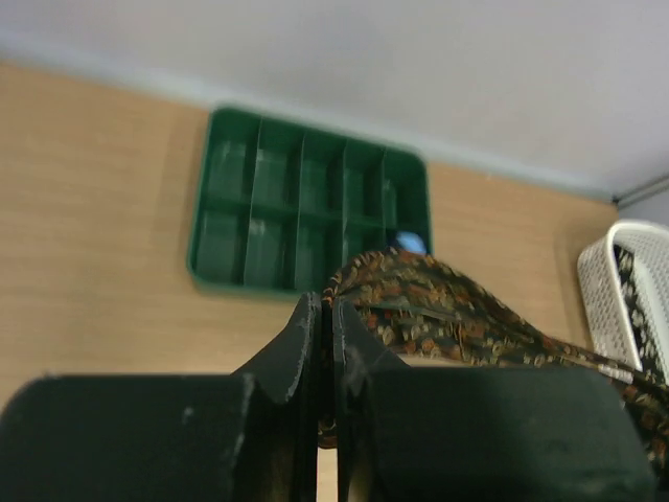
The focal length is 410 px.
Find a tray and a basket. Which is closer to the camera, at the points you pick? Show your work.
Tray: pixel (296, 198), depth ≈ 54.5 cm
Basket: pixel (646, 240), depth ≈ 76.3 cm
Compare the depths: 54.5 < 76.3
Closer: tray
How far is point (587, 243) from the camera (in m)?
0.804
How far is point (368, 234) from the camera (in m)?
0.571
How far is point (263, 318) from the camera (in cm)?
52.9
